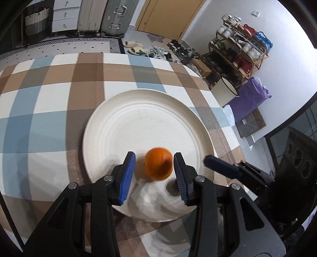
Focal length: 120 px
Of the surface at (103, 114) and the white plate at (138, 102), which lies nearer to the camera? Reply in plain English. the surface at (103, 114)
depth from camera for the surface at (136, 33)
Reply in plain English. That's 56.5 inches.
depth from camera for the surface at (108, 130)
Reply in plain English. Depth: 6.1 inches.
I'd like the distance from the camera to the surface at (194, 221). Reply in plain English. Around 5.7 inches.
